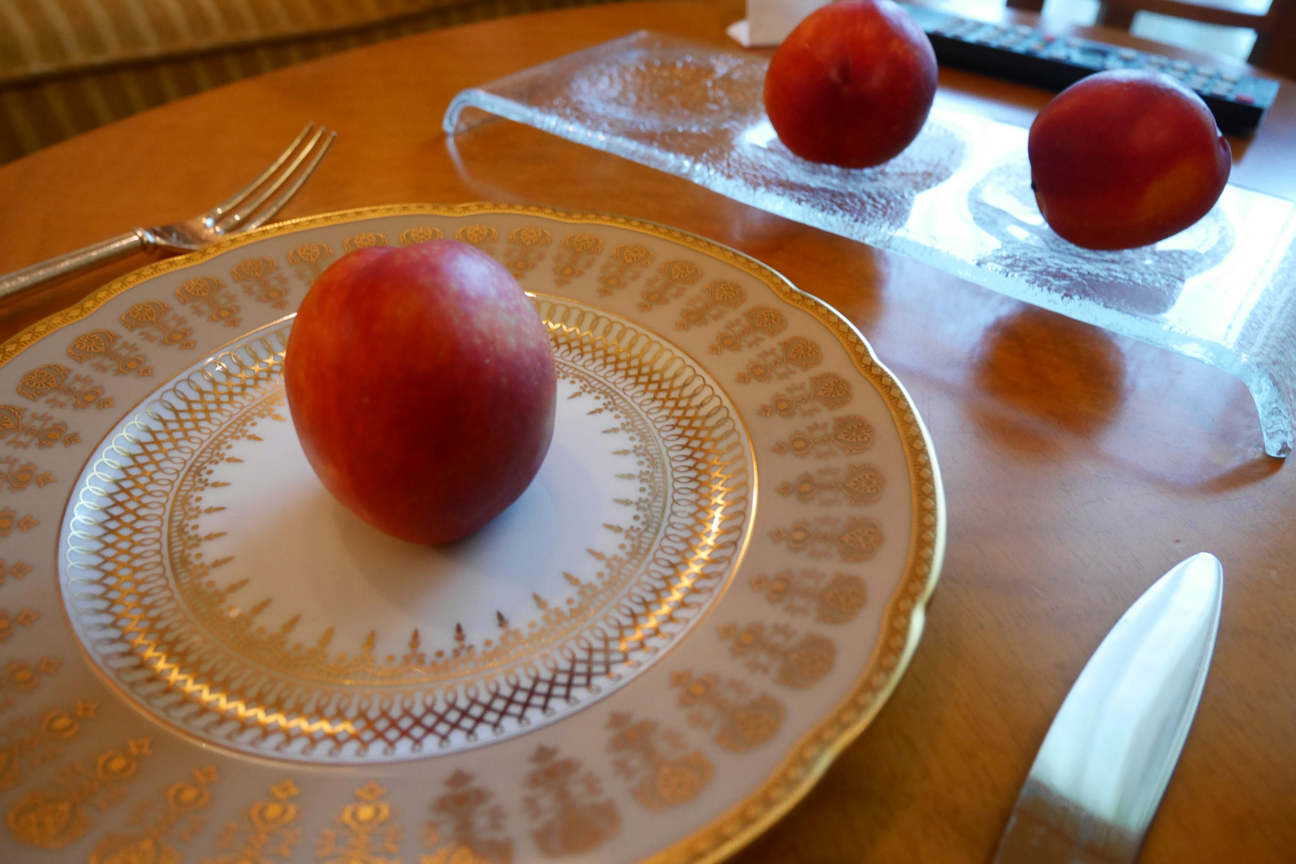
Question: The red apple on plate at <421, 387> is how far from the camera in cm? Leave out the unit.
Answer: 17.1

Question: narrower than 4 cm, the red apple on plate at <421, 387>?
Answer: nope

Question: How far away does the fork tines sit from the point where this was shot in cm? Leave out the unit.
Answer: 32.0

